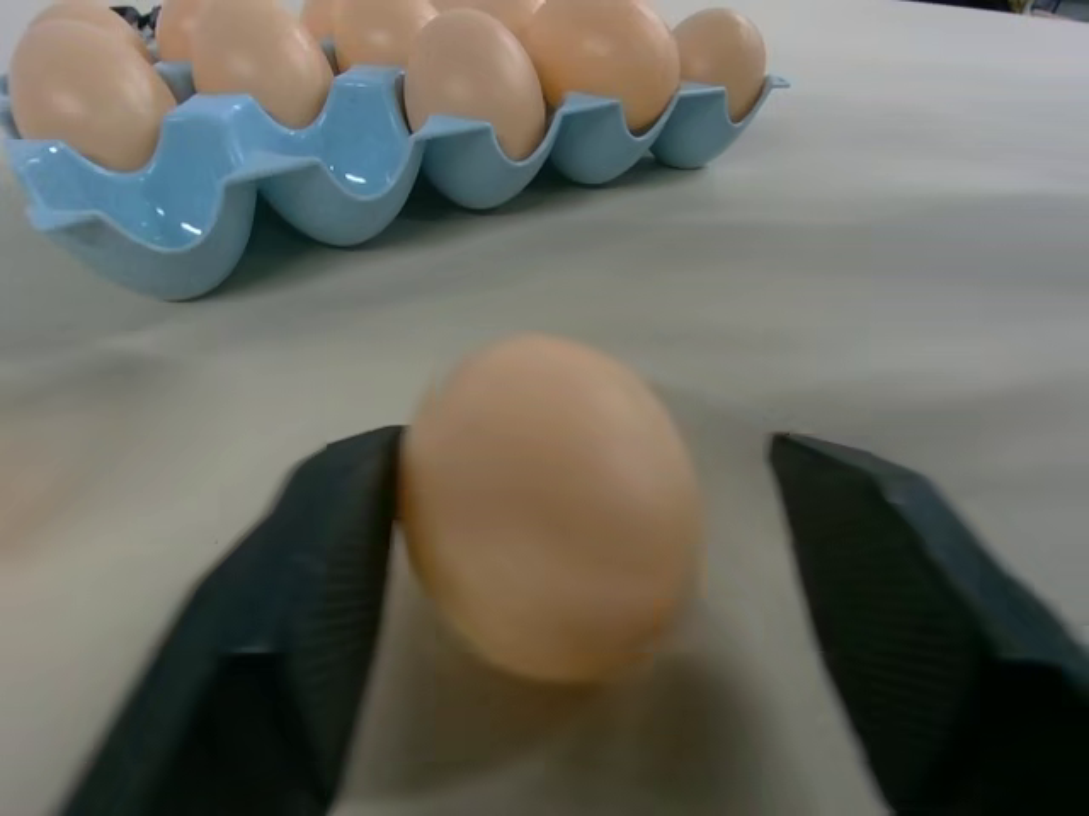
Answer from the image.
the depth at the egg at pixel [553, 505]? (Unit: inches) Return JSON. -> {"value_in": 3.3}
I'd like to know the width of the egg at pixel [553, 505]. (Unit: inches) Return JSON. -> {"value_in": 1.6}
